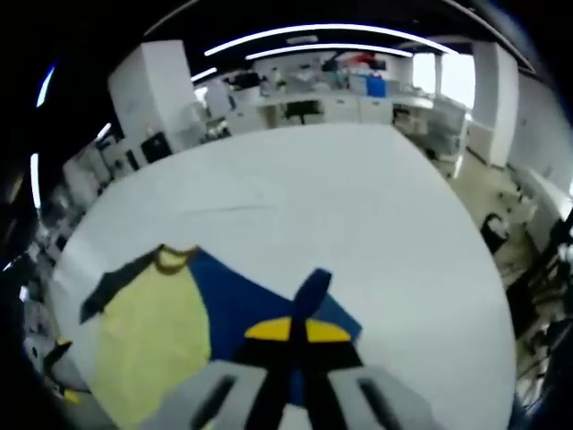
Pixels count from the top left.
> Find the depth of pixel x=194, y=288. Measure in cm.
27.5cm
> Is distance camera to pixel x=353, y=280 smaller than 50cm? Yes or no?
Yes
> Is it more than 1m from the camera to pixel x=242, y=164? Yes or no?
No
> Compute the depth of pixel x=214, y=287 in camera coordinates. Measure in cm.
27.3cm
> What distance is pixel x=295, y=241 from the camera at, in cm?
32.1cm
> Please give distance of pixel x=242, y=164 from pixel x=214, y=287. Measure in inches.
17.5in
